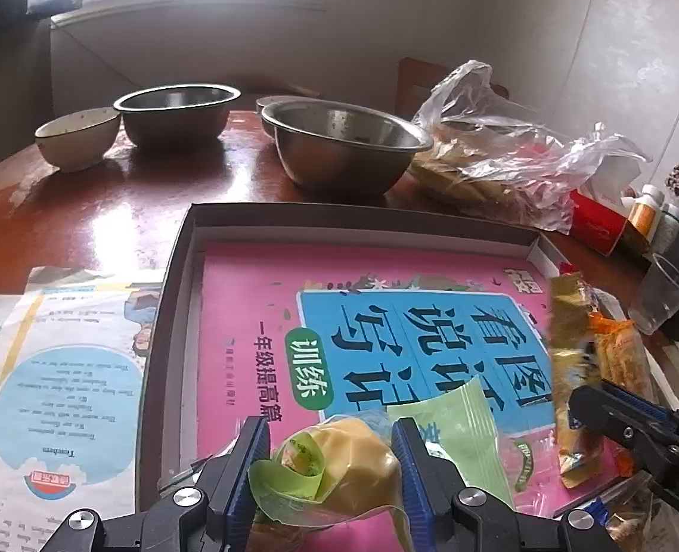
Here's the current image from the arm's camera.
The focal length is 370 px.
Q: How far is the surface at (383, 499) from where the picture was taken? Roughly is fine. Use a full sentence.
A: The scene depth at the surface at (383, 499) is 93 mm.
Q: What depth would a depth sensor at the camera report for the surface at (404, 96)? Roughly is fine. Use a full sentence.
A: The range from the camera to the surface at (404, 96) is 1064 mm.
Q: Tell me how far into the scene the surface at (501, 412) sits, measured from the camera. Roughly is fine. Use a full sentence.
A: The surface at (501, 412) sits 177 mm from the camera.
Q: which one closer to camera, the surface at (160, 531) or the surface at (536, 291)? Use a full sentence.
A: In the comparison between the surface at (160, 531) and the surface at (536, 291), the closer to the camera is the surface at (160, 531).
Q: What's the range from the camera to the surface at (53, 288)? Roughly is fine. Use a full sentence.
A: The photo places the surface at (53, 288) at a depth of 195 mm.
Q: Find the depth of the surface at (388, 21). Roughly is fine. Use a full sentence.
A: The distance from the camera to the surface at (388, 21) is 1066 mm.
